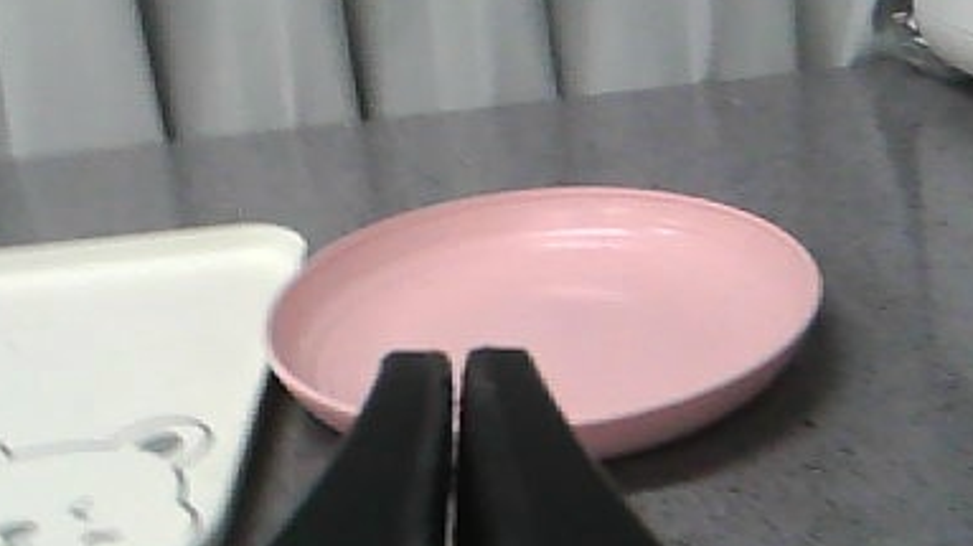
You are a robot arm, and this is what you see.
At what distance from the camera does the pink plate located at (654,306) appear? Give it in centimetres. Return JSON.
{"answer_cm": 47.9}
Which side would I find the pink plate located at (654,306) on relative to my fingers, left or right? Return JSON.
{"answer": "right"}
